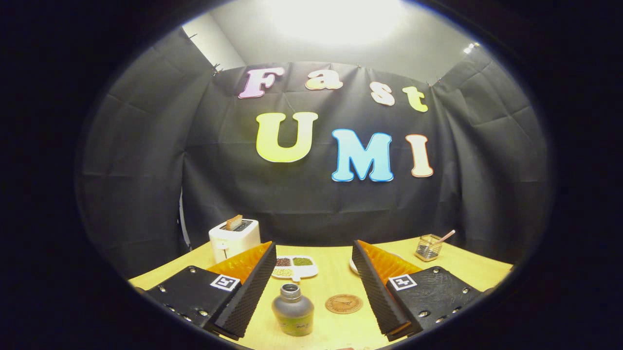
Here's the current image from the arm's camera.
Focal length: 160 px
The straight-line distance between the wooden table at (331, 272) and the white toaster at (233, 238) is 30.1 centimetres.
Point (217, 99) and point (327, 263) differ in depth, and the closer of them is point (327, 263).
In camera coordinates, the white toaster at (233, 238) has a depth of 37.4 centimetres.
